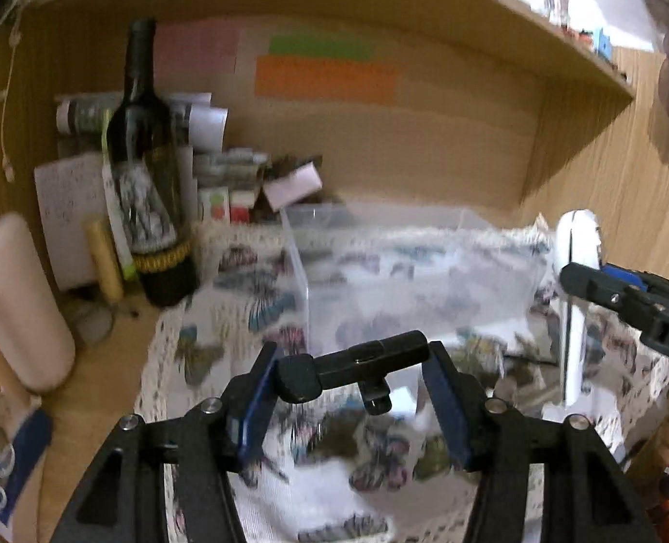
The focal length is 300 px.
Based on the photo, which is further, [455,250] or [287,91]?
[455,250]

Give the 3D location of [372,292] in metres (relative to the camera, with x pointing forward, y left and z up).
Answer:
(0.215, -0.028, -0.015)

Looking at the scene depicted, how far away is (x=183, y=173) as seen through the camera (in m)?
0.270

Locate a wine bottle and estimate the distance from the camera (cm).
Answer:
[154,178], 21.8 cm

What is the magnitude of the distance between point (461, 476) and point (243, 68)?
50.4 centimetres

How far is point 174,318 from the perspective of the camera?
263 millimetres

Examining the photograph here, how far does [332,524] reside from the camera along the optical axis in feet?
0.417

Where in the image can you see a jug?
(16, 299)

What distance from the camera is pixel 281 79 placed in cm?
34.9

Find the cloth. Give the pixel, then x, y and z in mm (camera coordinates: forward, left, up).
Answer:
(200,347), at (237, 119, -67)

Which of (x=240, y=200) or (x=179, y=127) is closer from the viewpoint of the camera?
(x=179, y=127)

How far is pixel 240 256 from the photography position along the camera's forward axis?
34.3 centimetres

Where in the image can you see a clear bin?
(403, 270)

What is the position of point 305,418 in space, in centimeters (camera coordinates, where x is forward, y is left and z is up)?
(19.3, 2.2, -10.5)

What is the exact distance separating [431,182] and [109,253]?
1.606 feet

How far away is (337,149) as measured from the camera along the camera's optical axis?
424mm

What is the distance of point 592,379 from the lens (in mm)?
208

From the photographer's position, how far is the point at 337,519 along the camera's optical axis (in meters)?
0.131

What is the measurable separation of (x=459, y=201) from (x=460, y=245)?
0.486ft

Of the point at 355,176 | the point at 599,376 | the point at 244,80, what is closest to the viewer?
the point at 599,376

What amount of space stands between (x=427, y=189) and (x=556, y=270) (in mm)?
377
